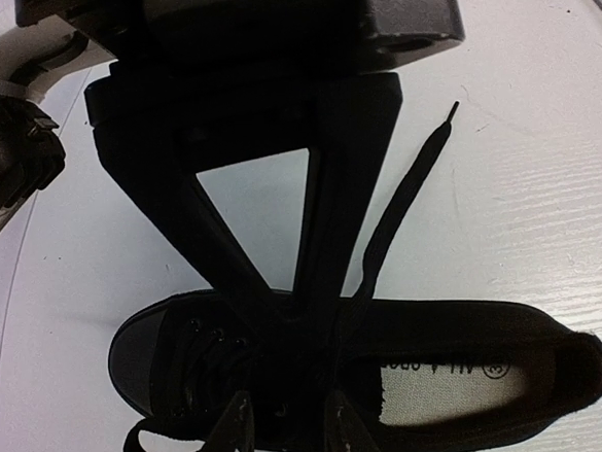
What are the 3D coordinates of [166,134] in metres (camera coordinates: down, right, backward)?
(-0.018, -0.026, -0.064)

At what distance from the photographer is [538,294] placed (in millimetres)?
147

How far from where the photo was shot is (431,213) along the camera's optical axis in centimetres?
18.7

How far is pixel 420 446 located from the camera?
10.7 cm

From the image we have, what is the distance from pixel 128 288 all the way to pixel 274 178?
0.498 feet

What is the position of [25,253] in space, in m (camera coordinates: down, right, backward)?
(0.039, -0.382, -0.381)

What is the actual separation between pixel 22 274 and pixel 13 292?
0.110ft

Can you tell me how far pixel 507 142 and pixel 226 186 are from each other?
19.5 centimetres

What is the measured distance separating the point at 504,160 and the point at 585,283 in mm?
84

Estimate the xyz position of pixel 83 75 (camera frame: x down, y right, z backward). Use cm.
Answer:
(-29.4, -42.3, -55.0)

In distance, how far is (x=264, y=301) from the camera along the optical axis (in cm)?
9.1

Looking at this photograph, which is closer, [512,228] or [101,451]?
[512,228]

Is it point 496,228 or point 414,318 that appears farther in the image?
point 496,228

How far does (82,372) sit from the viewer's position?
25.3cm

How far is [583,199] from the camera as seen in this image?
151 mm

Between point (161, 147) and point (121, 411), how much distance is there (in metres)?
0.249

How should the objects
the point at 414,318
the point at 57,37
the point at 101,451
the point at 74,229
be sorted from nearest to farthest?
the point at 57,37 < the point at 414,318 < the point at 101,451 < the point at 74,229

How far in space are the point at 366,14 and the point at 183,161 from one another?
0.047 metres

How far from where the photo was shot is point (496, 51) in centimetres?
20.5

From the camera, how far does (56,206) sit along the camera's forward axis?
37.8cm

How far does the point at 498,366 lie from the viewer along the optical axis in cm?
12.9

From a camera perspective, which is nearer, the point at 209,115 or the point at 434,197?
the point at 209,115

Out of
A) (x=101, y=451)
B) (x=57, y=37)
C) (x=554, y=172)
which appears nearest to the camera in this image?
(x=57, y=37)
